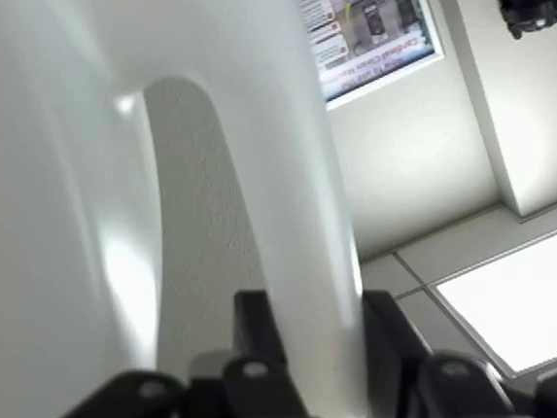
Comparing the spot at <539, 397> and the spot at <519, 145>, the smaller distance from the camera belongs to the spot at <539, 397>.
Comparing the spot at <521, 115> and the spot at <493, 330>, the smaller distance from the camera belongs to the spot at <493, 330>.
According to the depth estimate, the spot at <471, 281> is 2.5 meters from the camera.
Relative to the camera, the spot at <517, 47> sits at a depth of 2.5 meters.
